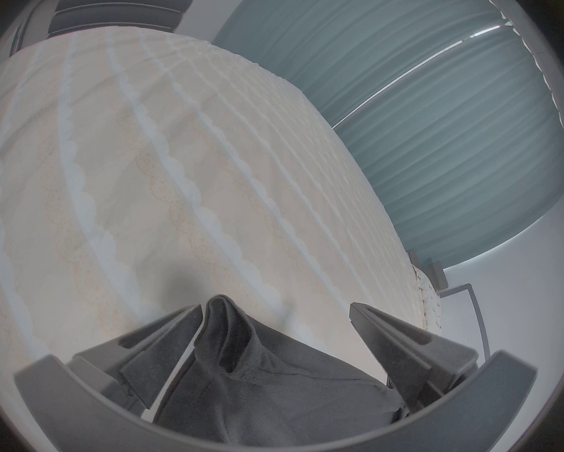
**What is the range offset of the spot at (366, 95) behind the spot at (148, 193)?**
Roughly 32.0in.

**Which of the two, the spot at (129, 213) or the spot at (409, 274), is further from the camera?**
I think the spot at (409, 274).

**Estimate the camera's range to the spot at (187, 102).**
Somewhere near 6.1in.

**Which is at a greater distance from the camera, the spot at (258, 160) or the spot at (393, 238)?**
The farther one is the spot at (393, 238).

**How far from the spot at (258, 160) is the spot at (393, 238)?**
The distance is about 33.0in.

